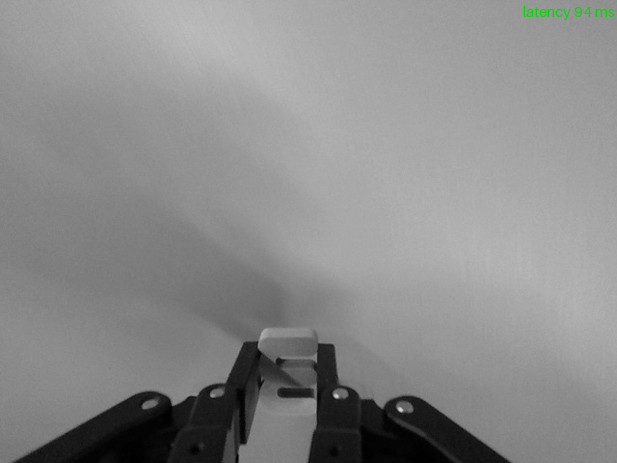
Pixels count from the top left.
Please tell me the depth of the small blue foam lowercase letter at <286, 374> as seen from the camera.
14.8 centimetres
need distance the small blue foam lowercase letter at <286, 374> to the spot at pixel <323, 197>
8.7 centimetres
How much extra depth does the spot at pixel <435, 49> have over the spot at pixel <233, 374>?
4.3 centimetres
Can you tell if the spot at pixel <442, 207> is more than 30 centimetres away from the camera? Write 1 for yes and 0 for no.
0
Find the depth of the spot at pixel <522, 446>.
20.1 centimetres
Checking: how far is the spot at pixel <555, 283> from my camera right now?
18.7 centimetres
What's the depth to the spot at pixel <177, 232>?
19.8 centimetres
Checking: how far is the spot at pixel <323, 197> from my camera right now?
19.0 centimetres
